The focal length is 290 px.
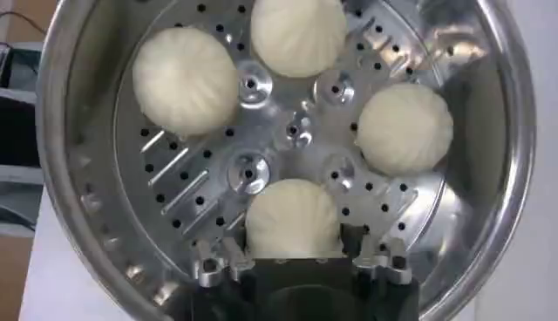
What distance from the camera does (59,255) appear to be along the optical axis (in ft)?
1.137

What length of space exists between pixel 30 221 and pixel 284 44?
0.957 m

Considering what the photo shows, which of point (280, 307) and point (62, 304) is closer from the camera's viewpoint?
point (280, 307)

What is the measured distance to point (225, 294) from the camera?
118 millimetres

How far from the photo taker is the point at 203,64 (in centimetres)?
18.5

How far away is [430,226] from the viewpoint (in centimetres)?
23.3

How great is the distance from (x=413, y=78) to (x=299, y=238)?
0.172 meters

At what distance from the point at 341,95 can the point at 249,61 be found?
81 mm

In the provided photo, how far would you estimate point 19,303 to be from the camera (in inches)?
40.40

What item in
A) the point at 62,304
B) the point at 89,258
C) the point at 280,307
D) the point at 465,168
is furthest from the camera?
the point at 62,304

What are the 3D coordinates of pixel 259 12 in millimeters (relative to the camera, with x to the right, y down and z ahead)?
(-16, -109, 204)

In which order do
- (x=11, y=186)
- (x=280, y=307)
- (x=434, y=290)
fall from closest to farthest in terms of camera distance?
(x=280, y=307) < (x=434, y=290) < (x=11, y=186)

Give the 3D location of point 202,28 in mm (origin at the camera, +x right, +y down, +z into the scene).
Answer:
(-64, -112, 232)

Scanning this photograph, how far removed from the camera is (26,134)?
70.4 cm

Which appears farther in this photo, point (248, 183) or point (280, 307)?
point (248, 183)

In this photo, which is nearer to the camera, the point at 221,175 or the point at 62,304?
the point at 221,175

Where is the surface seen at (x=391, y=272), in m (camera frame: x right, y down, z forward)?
(0.049, 0.048, 0.126)

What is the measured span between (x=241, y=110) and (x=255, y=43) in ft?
0.171

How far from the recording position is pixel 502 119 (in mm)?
191

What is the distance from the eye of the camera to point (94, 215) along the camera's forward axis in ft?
0.533

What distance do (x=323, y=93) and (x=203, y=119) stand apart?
0.339 feet

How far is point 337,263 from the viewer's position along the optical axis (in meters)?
0.133

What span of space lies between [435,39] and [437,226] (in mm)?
150
